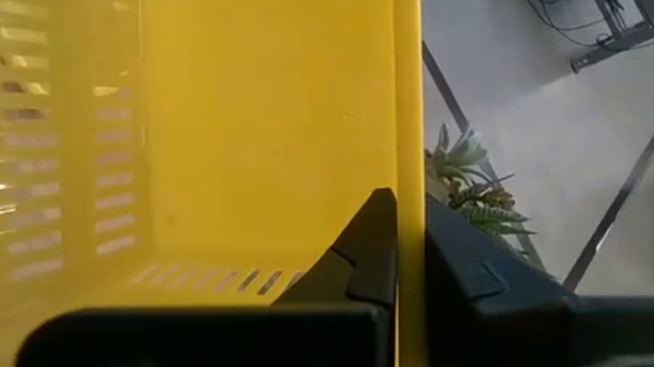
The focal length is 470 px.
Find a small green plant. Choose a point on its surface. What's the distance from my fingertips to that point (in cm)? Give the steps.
Where the fingertips would meet: at (398, 209), depth ≈ 10.9 cm
Small green plant: at (465, 188), depth ≈ 35.6 cm
Ahead = object depth − fingertip depth = 35.6 − 10.9 = 24.7 cm
Right of the fingertips ≈ 7.5 cm
Down from the fingertips ≈ 2.6 cm
Total distance = √(ahead² + right² + down²) = √(24.7² + 7.5² + 2.6²) = 25.9 cm
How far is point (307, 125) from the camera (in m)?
0.172
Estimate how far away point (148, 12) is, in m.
0.181
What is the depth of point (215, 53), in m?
0.177
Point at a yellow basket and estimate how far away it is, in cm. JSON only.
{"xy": [178, 26], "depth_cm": 18.0}
